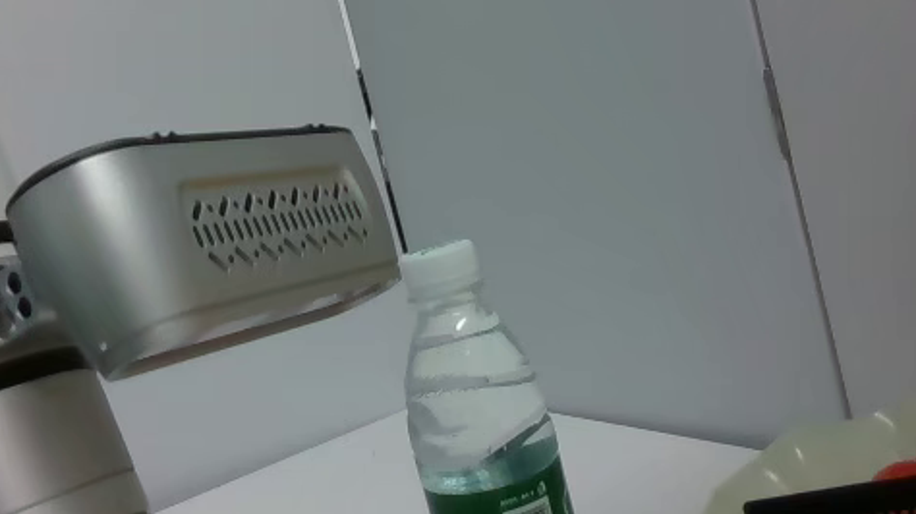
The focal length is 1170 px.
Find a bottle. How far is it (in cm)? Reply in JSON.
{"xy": [493, 464], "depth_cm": 46.9}
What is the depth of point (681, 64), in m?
0.644
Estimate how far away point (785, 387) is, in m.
0.647
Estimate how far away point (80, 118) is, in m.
0.838
